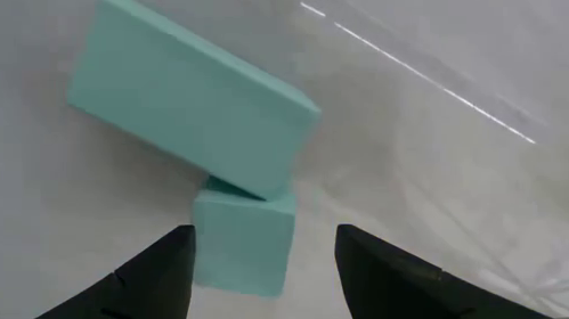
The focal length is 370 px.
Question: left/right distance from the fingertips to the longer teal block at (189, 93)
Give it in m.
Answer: 0.023 m left

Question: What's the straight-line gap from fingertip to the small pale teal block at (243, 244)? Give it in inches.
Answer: 0.4 in

